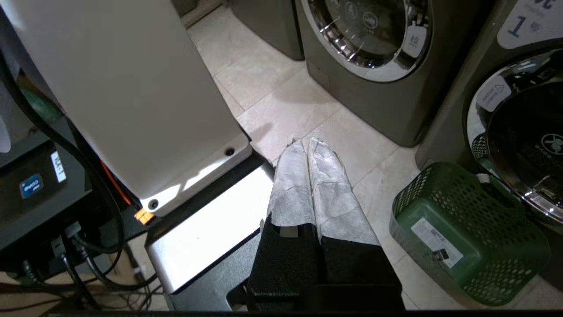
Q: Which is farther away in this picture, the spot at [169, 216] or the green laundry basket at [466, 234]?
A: green laundry basket at [466, 234]
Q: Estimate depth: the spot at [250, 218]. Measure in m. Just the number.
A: 0.263
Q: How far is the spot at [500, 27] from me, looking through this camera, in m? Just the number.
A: 0.544
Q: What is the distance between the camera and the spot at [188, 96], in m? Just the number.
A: 0.241
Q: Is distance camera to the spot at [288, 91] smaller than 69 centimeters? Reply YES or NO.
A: NO
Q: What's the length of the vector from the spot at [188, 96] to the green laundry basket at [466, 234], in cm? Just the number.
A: 113.2
